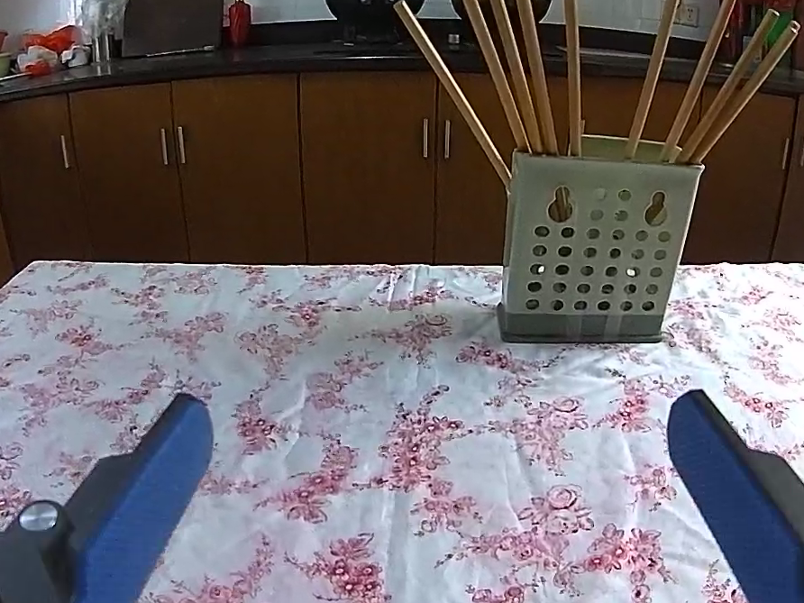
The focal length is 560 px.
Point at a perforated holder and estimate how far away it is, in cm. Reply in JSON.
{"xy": [598, 225], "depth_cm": 37.0}
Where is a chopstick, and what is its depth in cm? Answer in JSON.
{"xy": [443, 75], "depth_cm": 32.2}
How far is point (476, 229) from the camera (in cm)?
162.5
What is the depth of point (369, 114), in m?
1.475
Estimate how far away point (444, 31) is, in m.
1.680
